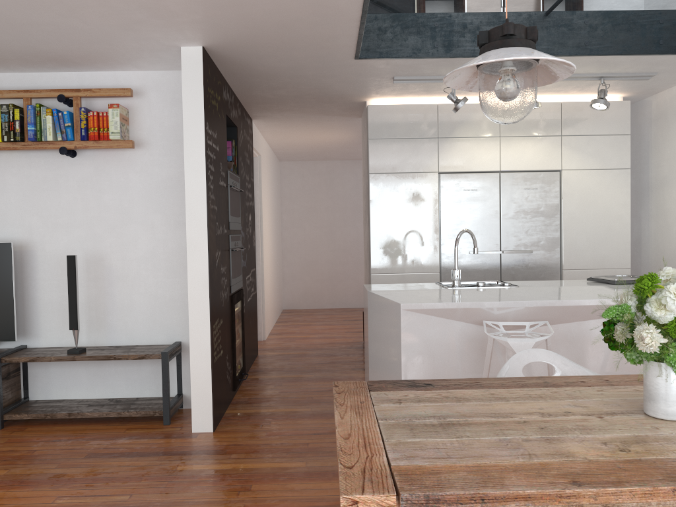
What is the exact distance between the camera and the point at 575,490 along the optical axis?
1261mm

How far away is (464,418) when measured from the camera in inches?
68.8

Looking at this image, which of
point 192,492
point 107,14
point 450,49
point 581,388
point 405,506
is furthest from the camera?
point 450,49

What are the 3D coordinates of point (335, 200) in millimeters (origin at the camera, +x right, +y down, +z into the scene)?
(-39, -899, 9904)

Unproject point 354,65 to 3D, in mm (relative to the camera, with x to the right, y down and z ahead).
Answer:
(122, -1367, 4245)

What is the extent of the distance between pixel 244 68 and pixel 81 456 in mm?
2805

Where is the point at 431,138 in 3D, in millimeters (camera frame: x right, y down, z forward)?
(851, -1050, 5335)

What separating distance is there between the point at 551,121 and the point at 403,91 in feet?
4.63

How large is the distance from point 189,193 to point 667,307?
9.54ft

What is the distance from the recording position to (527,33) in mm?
1680

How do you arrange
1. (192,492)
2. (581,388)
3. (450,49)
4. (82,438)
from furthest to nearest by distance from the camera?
(450,49) → (82,438) → (192,492) → (581,388)

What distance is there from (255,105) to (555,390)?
4.24 m

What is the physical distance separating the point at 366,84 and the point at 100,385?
3132 mm

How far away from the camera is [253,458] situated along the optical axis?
11.1ft

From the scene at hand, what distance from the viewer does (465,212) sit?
535 cm

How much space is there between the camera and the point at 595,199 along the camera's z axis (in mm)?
5358

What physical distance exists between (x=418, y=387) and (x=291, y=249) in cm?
791

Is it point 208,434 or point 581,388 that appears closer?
point 581,388

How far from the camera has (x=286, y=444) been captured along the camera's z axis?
360cm

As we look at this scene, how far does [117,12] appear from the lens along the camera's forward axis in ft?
10.4

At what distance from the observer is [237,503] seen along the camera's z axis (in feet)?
9.27

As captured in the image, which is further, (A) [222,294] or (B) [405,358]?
(A) [222,294]

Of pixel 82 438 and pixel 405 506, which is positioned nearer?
pixel 405 506
